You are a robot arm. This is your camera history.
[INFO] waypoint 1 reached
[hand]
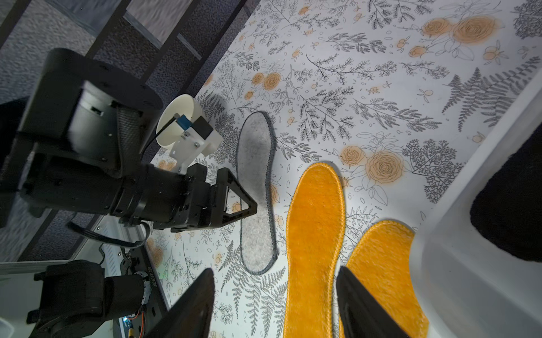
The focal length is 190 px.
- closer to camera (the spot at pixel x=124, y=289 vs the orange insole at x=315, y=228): orange insole at x=315, y=228
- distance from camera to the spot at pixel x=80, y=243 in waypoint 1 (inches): 22
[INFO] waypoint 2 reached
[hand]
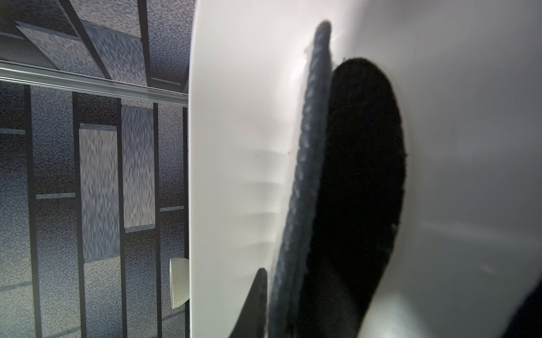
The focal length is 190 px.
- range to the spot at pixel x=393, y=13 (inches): 3
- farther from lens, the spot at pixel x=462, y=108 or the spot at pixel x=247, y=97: spot at pixel x=247, y=97
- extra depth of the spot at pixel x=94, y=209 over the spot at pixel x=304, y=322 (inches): 19
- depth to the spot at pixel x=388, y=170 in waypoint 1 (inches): 9
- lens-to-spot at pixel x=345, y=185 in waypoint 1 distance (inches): 10
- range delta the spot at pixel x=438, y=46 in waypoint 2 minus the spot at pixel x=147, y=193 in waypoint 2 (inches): -21
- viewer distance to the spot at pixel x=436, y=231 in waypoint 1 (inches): 6
